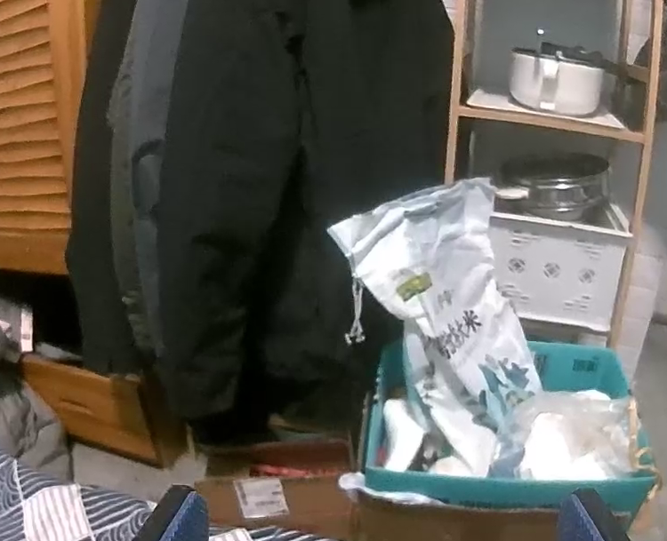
The camera's distance to point x=514, y=385 comes out to 67 cm.
Point x=522, y=306 appears at a camera distance of 80 cm.
Of point x=301, y=179 and point x=52, y=204, the camera is closer to point x=301, y=179.
In camera coordinates, point x=213, y=374 has a depth of 71 cm.
Relative to the camera, point x=92, y=241 sits at a depth of 73 cm.
